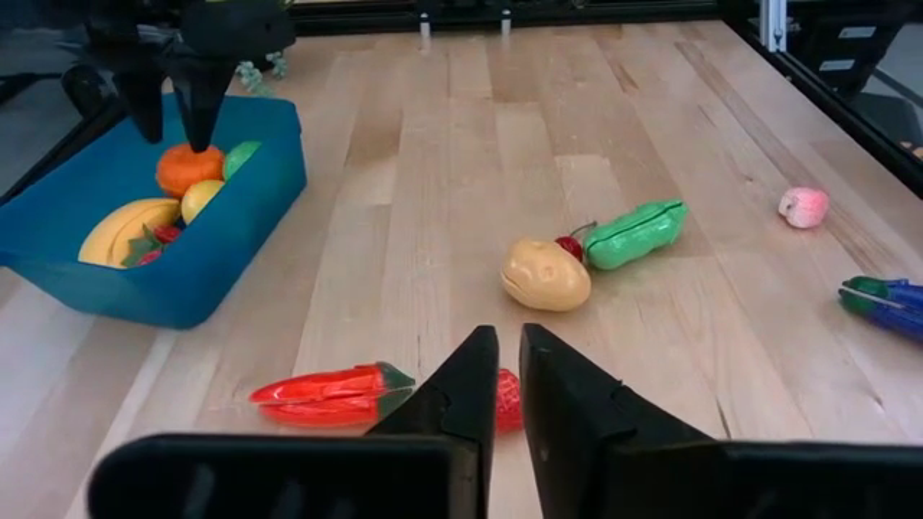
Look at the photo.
How far sideways must you move the gripper to be aligned with the small red cherry at [568, 242], in cm? Answer: right by 5.8
For the next grasp on the pea pod at [645, 229], shift left or shift right? Answer: right
Would the tool's pointing direction hit within 4 cm of the red chili pepper at [367, 381]? True or false? Answer: False
After going 30 cm forward, am I still short of the pea pod at [645, 229]? True or false? Answer: False
